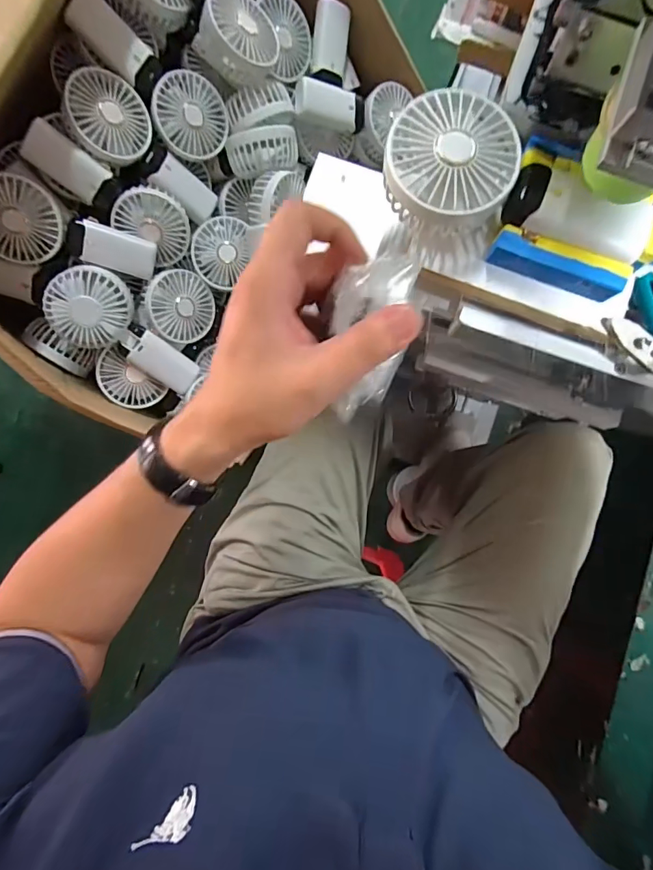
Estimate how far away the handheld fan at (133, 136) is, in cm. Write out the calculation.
Opposite edges: (81, 68), (199, 223)
Physical size ≈ 23.5 cm
Apparent size = √((199 − 81)² + (223 − 68)²) = 195 px
Focal length ≈ 440 px
Distance from the camera = focal length × physical size ÷ apparent size = 440 × 23.5 ÷ 195 = 53.0 cm
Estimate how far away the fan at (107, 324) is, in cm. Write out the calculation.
Opposite edges: (43, 293), (199, 369)
Physical size ≈ 20.7 cm
Apparent size = √((199 − 43)² + (369 − 293)²) = 174 px
Distance from the camera = focal length × physical size ÷ apparent size = 440 × 20.7 ÷ 174 = 52.3 cm
